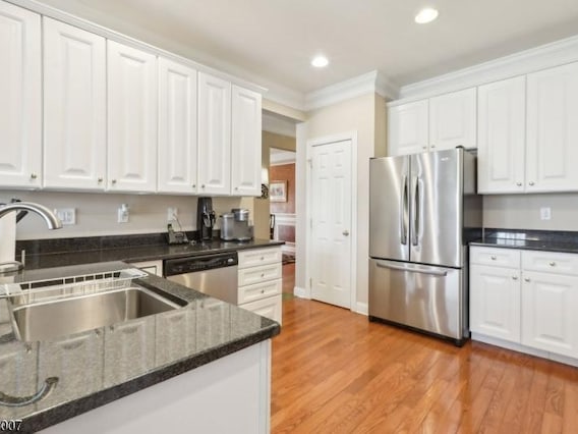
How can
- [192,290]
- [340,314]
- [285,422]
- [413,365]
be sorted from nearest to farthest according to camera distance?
[192,290]
[285,422]
[413,365]
[340,314]

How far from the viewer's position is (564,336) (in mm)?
2477

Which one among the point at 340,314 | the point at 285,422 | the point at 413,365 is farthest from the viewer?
the point at 340,314

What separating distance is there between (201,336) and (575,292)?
2.92 meters

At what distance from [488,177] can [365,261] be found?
58.9 inches

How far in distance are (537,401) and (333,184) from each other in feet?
8.97

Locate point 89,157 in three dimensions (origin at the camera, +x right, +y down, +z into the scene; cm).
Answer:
(-134, -40, 216)

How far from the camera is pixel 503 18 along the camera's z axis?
2.48 m

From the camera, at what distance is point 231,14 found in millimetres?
2452

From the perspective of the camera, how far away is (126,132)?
7.64 ft

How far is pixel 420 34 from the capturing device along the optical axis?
2712 millimetres

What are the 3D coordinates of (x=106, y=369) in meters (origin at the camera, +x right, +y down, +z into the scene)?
(-0.37, 0.31, 0.66)

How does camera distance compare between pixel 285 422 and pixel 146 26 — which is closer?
pixel 285 422

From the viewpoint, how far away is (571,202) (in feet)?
9.41

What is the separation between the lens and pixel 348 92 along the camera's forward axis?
3.80 meters

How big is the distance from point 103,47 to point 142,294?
1.84 meters

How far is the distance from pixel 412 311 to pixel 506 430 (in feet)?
4.58

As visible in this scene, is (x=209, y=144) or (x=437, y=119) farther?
(x=437, y=119)

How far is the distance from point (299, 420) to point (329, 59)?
308 cm

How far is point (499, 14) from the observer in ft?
7.95

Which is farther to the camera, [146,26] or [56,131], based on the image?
[146,26]

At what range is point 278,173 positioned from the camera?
8.41m

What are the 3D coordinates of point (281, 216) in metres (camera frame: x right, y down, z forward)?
(-0.19, -0.01, 8.25)
